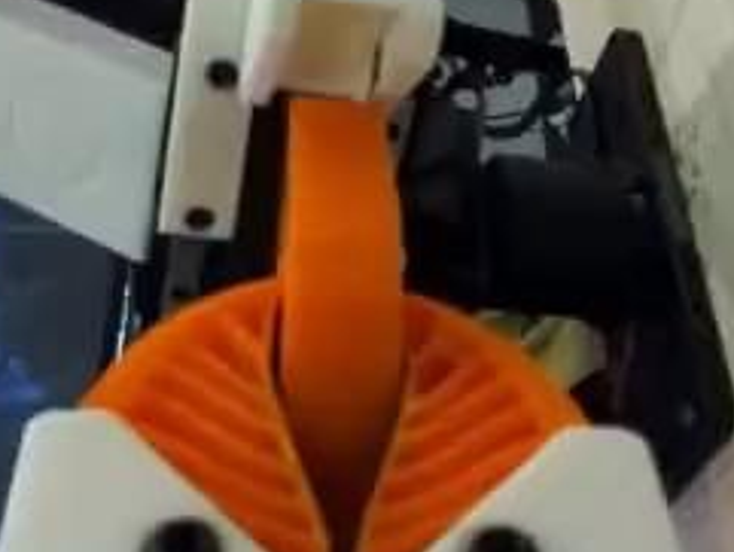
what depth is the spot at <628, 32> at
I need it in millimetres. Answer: 484 mm.
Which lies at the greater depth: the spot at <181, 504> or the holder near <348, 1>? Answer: The holder near <348, 1>.
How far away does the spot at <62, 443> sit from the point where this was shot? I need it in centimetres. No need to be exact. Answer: 13 cm.
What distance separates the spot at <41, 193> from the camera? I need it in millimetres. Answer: 311 mm.
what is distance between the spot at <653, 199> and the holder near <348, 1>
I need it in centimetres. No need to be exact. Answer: 23 cm.
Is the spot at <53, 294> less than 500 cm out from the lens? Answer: Yes.
